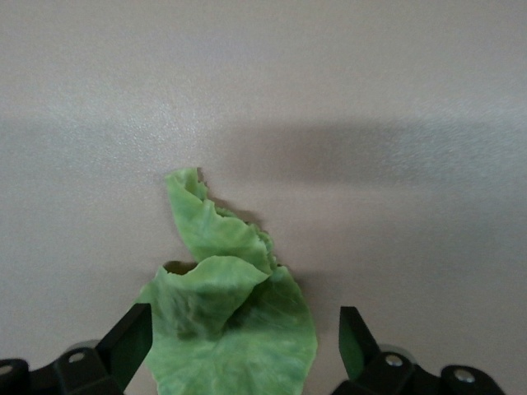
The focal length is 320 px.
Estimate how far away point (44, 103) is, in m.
0.16
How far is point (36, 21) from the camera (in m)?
0.15
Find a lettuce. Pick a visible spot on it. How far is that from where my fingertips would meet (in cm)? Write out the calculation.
Where the fingertips would meet: at (246, 321), depth ≈ 16.4 cm
Lettuce: at (233, 321), depth ≈ 17.1 cm
Forward = object depth - fingertip depth = 17.1 - 16.4 = 0.7 cm
Right of the fingertips ≈ -0.7 cm
Down from the fingertips ≈ 0.3 cm
Straight-line distance = √(forward² + right² + down²) = √(0.7² + (-0.7)² + 0.3²) = 1.0 cm
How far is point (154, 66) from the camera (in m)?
0.16
